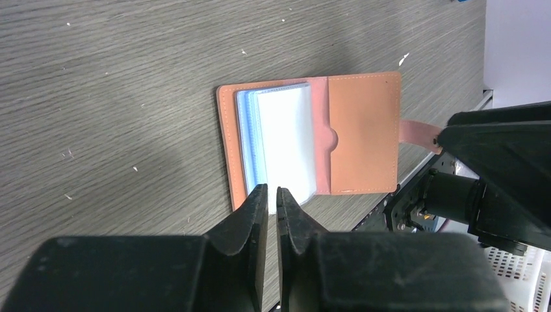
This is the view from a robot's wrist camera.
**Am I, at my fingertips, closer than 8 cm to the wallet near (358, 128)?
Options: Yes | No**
No

